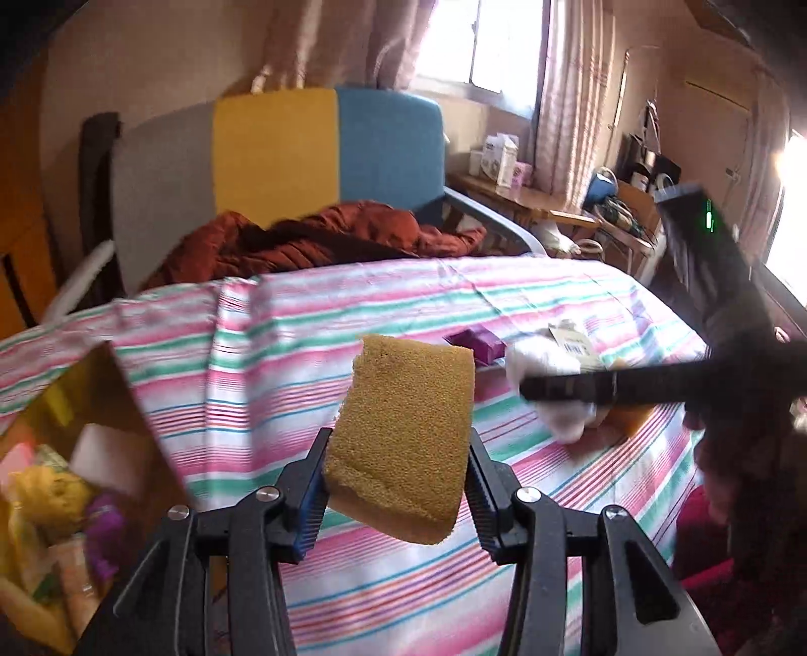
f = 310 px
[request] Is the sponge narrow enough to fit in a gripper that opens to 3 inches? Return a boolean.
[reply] true
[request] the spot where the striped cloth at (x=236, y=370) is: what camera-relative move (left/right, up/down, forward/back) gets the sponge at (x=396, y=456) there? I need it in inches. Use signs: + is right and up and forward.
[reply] -6.4, 0.6, 7.6
